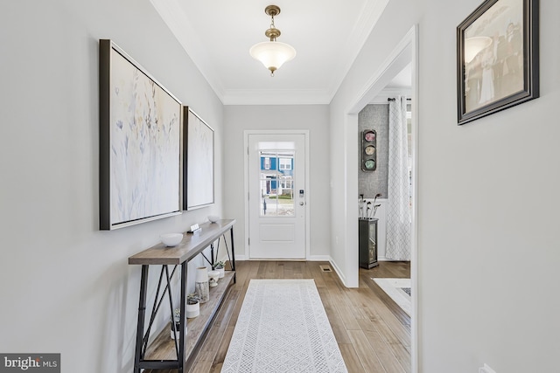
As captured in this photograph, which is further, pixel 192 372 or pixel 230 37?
pixel 230 37

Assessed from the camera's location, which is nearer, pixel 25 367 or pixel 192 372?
pixel 25 367

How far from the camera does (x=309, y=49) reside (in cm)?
309

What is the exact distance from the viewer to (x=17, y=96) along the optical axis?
965 mm

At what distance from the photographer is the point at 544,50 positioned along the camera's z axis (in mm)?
815

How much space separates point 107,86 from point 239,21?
159 centimetres

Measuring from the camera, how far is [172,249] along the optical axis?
185 centimetres

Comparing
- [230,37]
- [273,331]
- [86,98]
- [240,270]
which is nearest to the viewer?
[86,98]

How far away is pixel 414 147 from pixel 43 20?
1.81m

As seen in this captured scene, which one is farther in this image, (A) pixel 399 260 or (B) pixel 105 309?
(A) pixel 399 260

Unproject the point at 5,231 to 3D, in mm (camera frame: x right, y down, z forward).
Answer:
(-892, 145, 921)

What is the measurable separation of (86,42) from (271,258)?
152 inches

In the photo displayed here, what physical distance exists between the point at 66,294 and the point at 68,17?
3.85ft

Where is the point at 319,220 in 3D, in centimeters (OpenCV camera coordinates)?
(64, 55, 457)

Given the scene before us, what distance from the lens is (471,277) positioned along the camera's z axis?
1169 mm

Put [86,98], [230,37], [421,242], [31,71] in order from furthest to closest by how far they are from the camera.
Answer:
[230,37] > [421,242] > [86,98] > [31,71]

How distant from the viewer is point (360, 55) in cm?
283

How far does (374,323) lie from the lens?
2500 mm

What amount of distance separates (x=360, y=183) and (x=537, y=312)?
12.4 ft

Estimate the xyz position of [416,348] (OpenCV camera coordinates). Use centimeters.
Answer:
(77, 92, 161)

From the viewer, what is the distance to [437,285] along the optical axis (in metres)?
1.42

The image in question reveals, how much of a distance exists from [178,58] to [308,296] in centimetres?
270

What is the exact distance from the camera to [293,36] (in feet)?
9.23
